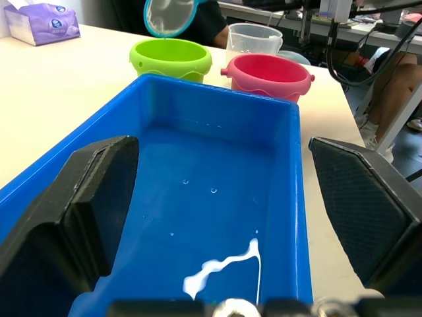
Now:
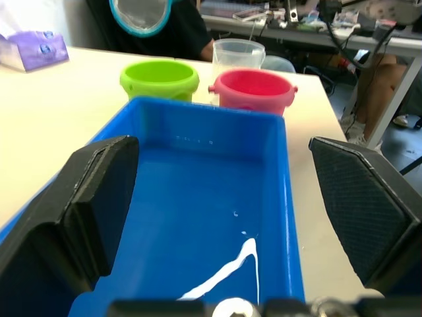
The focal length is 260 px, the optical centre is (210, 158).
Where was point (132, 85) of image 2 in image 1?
[141, 62]
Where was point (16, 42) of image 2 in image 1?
[27, 14]
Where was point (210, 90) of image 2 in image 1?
[222, 73]
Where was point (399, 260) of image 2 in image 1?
on the gripper
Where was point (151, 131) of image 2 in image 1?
[158, 111]
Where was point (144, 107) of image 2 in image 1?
[153, 85]
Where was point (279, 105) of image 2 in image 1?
[294, 92]
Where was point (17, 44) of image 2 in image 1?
[28, 16]
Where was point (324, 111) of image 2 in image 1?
[339, 105]
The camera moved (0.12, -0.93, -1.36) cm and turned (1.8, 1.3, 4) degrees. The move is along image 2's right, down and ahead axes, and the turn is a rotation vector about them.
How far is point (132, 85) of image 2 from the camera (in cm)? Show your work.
In image 1: (141, 62)
Lens distortion: small
With the camera's turn undone = (141, 62) rotated by (-1.8, -1.3, -4) degrees = (129, 76)
Shift in y = 76 - 85 = -9 px, too small to triangulate
Depth ≈ 34.1 cm
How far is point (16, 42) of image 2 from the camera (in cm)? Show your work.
In image 1: (27, 14)
Lens distortion: small
With the camera's turn undone = (27, 14) rotated by (-1.8, -1.3, -4) degrees = (12, 35)
Shift in y = 35 - 42 = -7 px, too small to triangulate
Depth ≈ 56.0 cm
